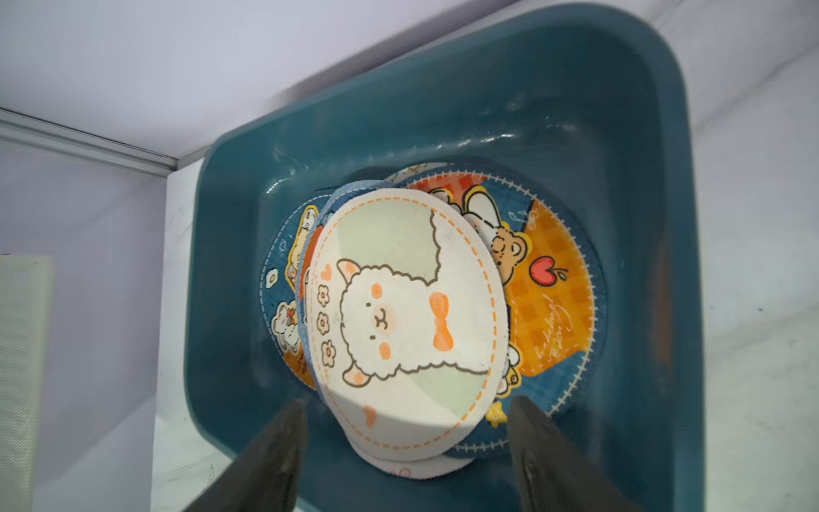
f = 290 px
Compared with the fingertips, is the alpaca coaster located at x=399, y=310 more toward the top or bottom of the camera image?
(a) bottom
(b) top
b
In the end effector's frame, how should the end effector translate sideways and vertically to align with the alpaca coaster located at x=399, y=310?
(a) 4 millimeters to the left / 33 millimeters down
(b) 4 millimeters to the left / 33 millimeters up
a
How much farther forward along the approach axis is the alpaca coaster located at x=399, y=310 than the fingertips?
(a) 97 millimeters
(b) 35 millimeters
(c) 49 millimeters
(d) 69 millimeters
a
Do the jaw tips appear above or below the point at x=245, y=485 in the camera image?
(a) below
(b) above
b
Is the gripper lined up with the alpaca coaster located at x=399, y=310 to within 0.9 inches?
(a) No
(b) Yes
a
